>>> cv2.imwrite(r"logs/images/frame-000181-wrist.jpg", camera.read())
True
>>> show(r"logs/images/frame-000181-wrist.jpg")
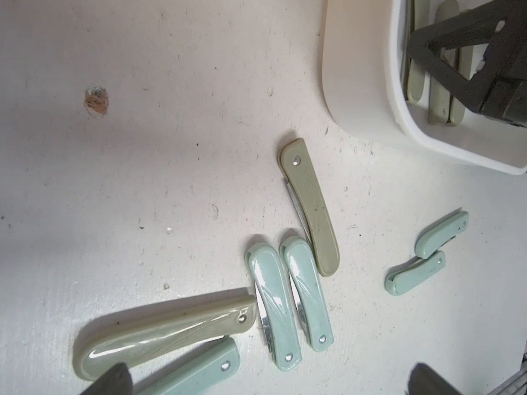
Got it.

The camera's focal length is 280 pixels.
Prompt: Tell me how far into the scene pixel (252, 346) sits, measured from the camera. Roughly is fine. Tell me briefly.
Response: About 20 cm.

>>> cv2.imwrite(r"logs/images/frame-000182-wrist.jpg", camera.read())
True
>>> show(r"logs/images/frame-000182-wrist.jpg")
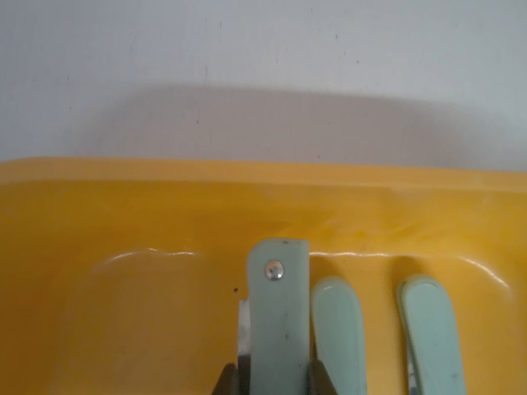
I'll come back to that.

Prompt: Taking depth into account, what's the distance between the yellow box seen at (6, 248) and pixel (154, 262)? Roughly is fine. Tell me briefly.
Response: ~5 cm

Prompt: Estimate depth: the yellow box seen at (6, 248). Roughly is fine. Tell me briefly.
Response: The yellow box seen at (6, 248) sits about 8 cm away.

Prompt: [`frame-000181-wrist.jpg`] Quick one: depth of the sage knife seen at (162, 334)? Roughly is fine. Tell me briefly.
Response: Roughly 15 cm from the viewpoint.

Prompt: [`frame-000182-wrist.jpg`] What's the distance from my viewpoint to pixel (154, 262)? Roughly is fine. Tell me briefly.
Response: Looks like 12 cm.

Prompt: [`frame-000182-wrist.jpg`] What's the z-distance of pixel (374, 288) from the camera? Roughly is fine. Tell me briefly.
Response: 13 cm.

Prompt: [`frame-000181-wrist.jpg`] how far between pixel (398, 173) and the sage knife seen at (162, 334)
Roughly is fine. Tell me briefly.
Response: Estimated: 24 cm.

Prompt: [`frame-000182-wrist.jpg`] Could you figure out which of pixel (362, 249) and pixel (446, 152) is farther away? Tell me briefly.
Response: Pixel (446, 152) is deeper.

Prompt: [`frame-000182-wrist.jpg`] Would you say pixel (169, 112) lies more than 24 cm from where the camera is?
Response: no

